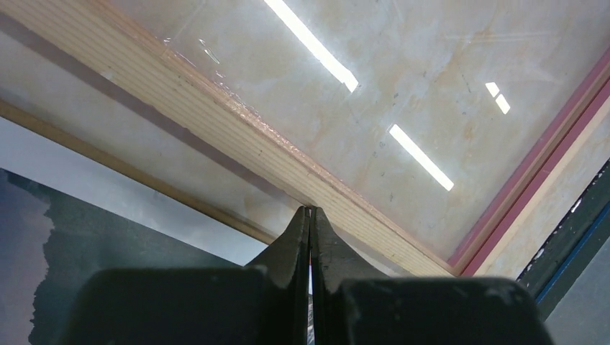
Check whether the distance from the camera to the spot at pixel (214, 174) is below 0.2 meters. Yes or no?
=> Yes
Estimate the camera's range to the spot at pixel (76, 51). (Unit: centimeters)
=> 10.0 centimeters
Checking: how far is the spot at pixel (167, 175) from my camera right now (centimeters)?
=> 13.3 centimeters
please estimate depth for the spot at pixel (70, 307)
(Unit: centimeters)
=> 13.1 centimeters
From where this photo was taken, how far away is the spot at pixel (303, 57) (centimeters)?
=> 14.2 centimeters
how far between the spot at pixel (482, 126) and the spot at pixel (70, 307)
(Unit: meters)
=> 0.253 meters
